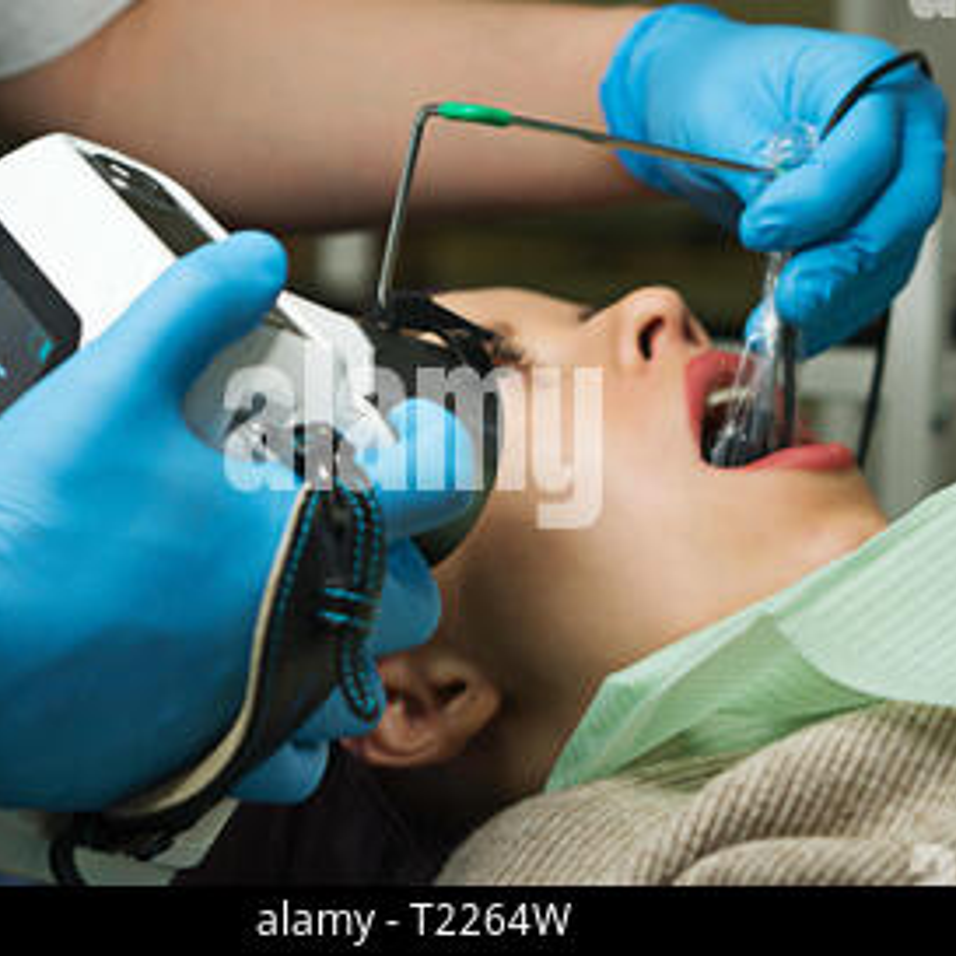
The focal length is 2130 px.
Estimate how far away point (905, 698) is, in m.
0.594
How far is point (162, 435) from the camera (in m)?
0.559
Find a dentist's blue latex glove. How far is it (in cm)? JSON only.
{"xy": [89, 579], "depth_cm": 54.6}
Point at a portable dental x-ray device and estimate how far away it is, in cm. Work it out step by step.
Position in the image: (33, 323)
Opposite edges: (26, 148), (229, 814)
Span in pixels = √((229 - 26)² + (814 - 148)²) = 696 px
Physical span ≈ 19.5 cm
Distance from the camera = focal length · physical span / span in pixels = 2130 · 19.5 / 696 = 59.7 cm
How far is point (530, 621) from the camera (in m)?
0.711
